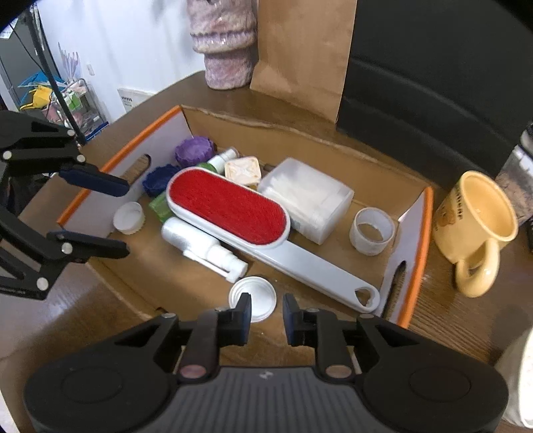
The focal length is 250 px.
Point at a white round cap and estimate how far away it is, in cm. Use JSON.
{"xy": [262, 292], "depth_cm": 21.7}
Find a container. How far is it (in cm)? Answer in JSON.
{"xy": [315, 200], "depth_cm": 23.6}
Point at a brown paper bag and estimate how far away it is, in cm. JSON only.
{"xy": [304, 38], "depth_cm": 29.7}
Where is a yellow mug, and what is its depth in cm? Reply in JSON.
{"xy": [474, 221], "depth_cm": 18.4}
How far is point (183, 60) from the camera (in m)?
0.58
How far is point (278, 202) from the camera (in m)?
0.24
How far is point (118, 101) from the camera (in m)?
1.03
